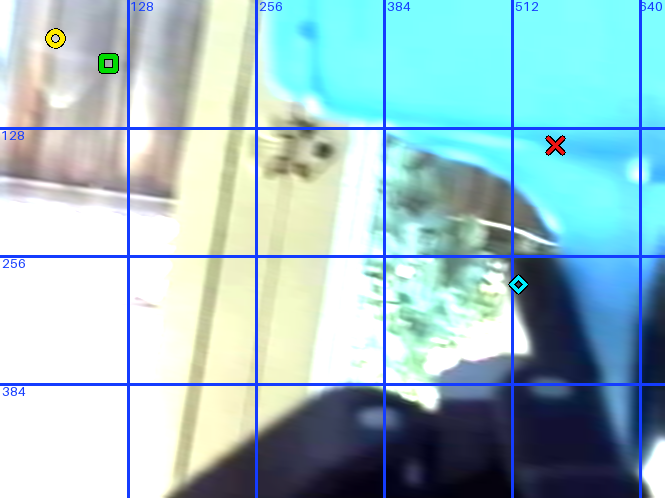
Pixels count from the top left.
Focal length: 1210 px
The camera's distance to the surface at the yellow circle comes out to 0.993 m.
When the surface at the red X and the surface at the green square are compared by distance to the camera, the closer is the surface at the red X.
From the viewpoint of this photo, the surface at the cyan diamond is 0.156 m away.
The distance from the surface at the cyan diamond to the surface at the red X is 0.020 m.
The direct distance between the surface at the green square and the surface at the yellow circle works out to 0.068 m.
